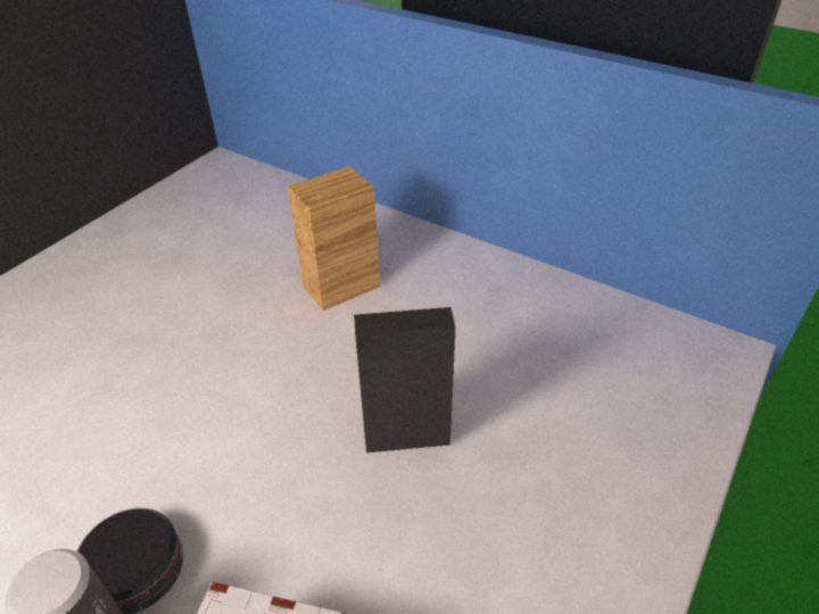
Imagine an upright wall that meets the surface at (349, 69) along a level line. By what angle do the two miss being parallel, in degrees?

0

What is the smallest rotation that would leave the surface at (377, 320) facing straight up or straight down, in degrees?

0

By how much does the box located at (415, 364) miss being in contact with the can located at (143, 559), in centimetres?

19.1

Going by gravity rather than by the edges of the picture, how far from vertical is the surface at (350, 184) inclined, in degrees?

90

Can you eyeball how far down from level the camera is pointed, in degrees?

42

